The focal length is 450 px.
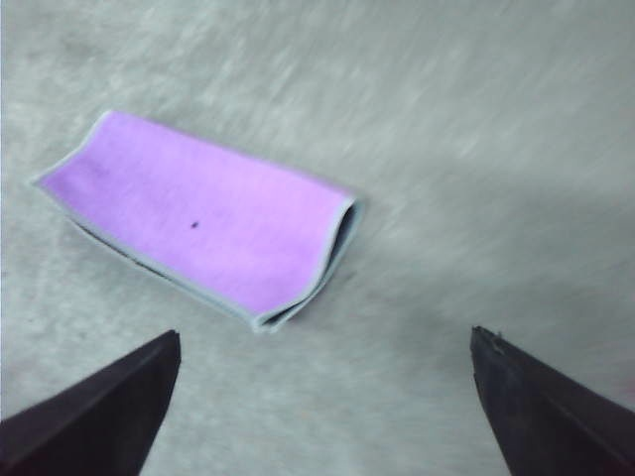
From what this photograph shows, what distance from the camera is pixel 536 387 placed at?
0.092 metres

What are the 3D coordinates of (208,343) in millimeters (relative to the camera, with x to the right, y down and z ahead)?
(-78, 71, 298)

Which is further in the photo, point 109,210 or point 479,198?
point 109,210

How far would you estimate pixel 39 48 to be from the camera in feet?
1.609

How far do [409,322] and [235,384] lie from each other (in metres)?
0.114

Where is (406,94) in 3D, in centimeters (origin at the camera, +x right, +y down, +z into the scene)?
(5.8, -10.3, 32.7)

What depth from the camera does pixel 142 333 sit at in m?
0.315

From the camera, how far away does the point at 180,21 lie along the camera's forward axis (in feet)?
1.438

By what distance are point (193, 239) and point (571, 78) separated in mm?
278

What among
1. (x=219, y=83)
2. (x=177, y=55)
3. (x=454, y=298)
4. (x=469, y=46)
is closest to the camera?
(x=454, y=298)

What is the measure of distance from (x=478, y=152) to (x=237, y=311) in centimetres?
18.6

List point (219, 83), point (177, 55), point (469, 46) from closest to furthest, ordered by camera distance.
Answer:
1. point (469, 46)
2. point (219, 83)
3. point (177, 55)

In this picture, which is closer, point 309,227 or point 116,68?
point 309,227

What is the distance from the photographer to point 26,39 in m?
0.506

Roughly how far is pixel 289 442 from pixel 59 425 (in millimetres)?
202

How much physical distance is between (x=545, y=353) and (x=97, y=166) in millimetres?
345

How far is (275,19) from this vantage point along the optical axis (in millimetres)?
400

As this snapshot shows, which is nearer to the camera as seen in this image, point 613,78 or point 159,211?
point 613,78

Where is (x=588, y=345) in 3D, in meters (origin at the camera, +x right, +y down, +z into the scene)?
(0.135, 0.056, 0.233)

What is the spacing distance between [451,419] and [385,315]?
0.066 meters

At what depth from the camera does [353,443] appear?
9.74 inches

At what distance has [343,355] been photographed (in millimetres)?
268

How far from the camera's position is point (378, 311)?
27.2 cm
